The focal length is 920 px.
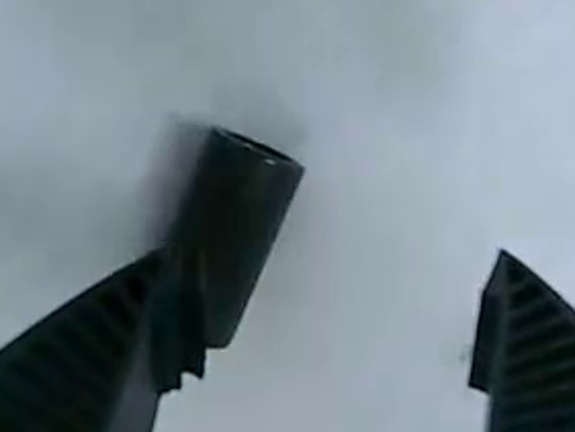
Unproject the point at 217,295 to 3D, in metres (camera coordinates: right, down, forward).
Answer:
(-0.012, 0.014, 0.158)

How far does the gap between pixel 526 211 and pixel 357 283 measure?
32 mm

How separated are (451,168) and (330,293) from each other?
0.100ft

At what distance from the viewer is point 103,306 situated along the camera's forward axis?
0.385 feet

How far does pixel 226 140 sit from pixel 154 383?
4.8 centimetres

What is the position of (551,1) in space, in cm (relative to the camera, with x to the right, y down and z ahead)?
(4.5, -3.6, 15.5)

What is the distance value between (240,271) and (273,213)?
0.011 meters

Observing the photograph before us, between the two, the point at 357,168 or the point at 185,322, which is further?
the point at 357,168

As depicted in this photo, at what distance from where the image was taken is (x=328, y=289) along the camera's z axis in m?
0.165

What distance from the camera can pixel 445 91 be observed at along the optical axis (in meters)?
0.158

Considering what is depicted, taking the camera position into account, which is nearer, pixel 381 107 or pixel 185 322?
pixel 185 322

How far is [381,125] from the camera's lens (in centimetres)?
16.0

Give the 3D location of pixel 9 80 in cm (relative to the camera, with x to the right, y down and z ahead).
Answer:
(-5.1, -2.4, 16.5)

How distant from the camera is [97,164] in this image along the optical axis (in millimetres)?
166

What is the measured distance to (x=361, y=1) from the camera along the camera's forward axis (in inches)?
6.20

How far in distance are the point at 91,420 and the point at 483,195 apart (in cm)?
8.7

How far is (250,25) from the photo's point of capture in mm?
160

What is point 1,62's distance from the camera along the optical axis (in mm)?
165

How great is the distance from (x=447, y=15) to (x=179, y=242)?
0.199 feet

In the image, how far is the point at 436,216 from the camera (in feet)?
0.530
